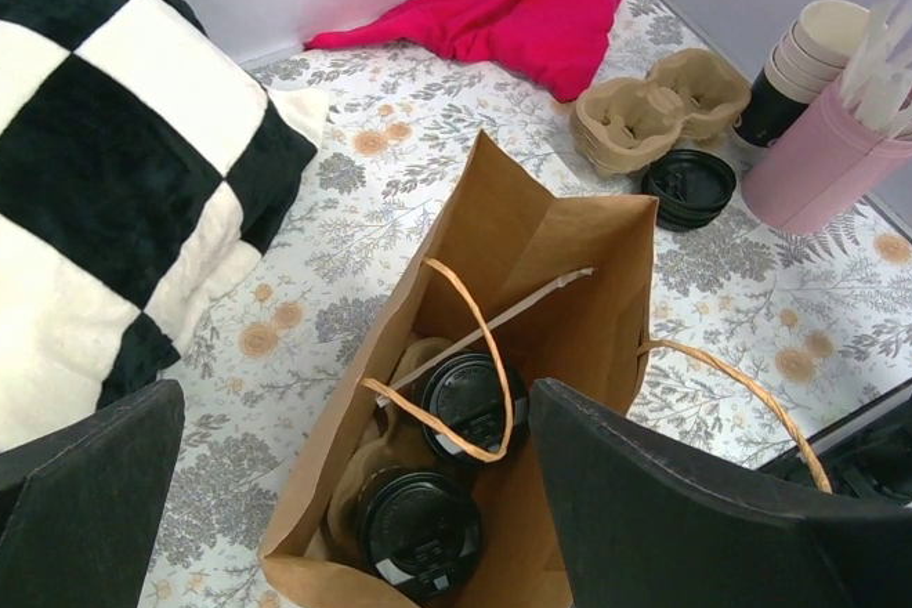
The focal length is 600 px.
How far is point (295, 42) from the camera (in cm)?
81.6
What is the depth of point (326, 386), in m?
0.60
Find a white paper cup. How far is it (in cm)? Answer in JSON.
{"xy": [832, 20], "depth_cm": 61.6}
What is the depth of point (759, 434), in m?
0.58
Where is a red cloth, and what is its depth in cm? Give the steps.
Position in the image: (527, 20)
Endpoints: (318, 35), (607, 35)
Size in pixels = 607 - 318 = 289 px
Real size ≈ 38.7 cm
Depth = focal length * real size / size in pixels = 600 * 38.7 / 289 = 80.3 cm
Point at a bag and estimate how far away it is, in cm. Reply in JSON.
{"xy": [514, 236], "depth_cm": 37.4}
